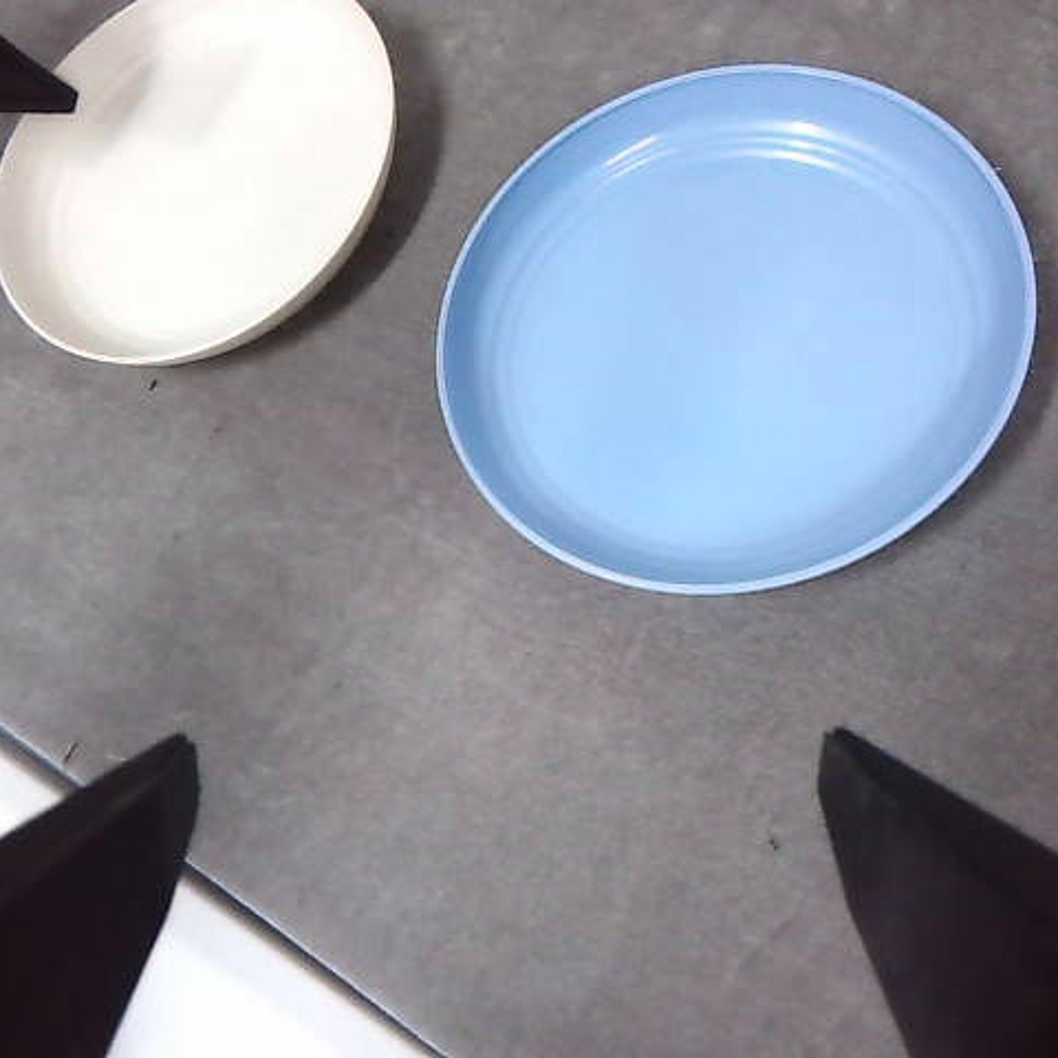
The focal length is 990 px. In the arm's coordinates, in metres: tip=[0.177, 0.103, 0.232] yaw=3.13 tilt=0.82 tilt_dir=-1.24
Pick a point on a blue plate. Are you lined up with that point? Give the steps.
Blue plate: at (739, 320)
Where the gripper would land if lowered vertically: (736, 870)
Offset right in the image ≈ 0.018 m
Offset up in the image ≈ 0.186 m
Image right, in the arm's axes = (cos(yaw), sin(yaw)) = (cos(3.13), sin(3.13)) = (-1.000, 0.012)
Image up, in the arm's axes = (-sin(yaw), cos(yaw)) = (-0.012, -1.000)
Move = offset right · image right + offset up · image up = 0.018 · (-1.000, 0.012) + 0.186 · (-0.012, -1.000) = (-0.020, -0.186) m
Goal = tip + move = (0.177, 0.103) + (-0.020, -0.186) = (0.157, -0.083) m
Distance to move = √((-0.020)² + (-0.186)²) = 0.187 m
Lined up (within 0.02 m)? 0.187 ≥ 0.02, so no
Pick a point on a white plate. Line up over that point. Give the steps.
White plate: at (175, 214)
Where the gripper would land if lowered vertically: (736, 870)
Offset right in the image ≈ -0.224 m
Offset up in the image ≈ 0.282 m
Image right, in the arm's axes = (cos(yaw), sin(yaw)) = (cos(3.13), sin(3.13)) = (-1.000, 0.012)
Image up, in the arm's axes = (-sin(yaw), cos(yaw)) = (-0.012, -1.000)
Move = offset right · image right + offset up · image up = -0.224 · (-1.000, 0.012) + 0.282 · (-0.012, -1.000) = (0.221, -0.285) m
Goal = tip + move = (0.177, 0.103) + (0.221, -0.285) = (0.398, -0.182) m
Distance to move = √(0.221² + (-0.285)²) = 0.361 m
Lined up already (within 0.02 m)? 0.361 ≥ 0.02, so no
